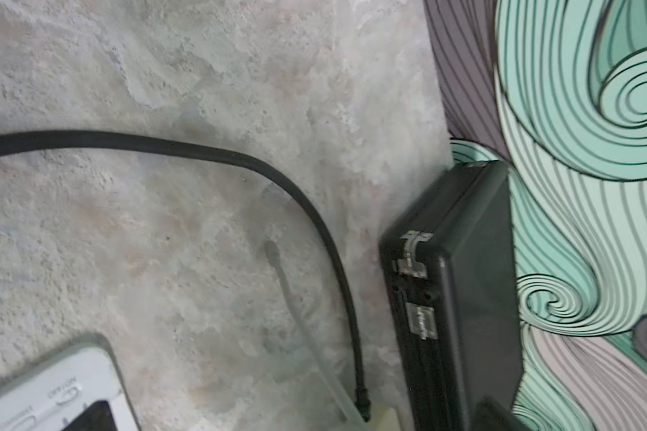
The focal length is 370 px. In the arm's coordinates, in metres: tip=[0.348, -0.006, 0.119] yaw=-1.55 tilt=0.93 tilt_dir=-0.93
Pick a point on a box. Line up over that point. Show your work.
Box: pixel (451, 321)
Where the gripper would land: (117, 320)
Gap right in the image ≈ 0.250 m
Gap up in the image ≈ -0.043 m
Image right, in the arm's axes = (cos(yaw), sin(yaw)) = (cos(-1.55), sin(-1.55)) = (0.021, -1.000)
Image up, in the arm's axes = (-sin(yaw), cos(yaw)) = (1.000, 0.021)
Move = gap right × image right + gap up × image up = 0.250 × (0.021, -1.000) + (-0.043) × (1.000, 0.021) = (-0.038, -0.251) m
Target = tip + move = (0.348, -0.006) + (-0.038, -0.251) = (0.310, -0.257) m
Length of the move = √((-0.038)² + (-0.251)²) = 0.254 m
Lined up before the move (within 0.02 m)? 0.254 ≥ 0.02, so no
